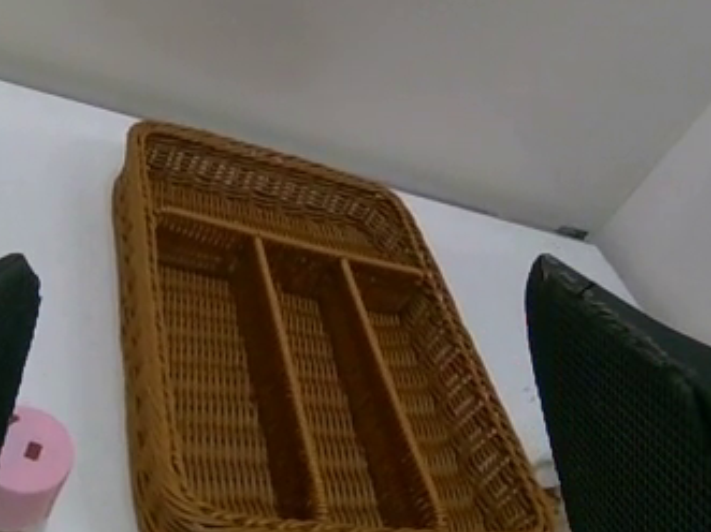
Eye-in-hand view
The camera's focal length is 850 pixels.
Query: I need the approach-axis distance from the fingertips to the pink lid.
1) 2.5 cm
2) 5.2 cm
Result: 2
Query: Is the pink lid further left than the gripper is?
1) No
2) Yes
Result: 2
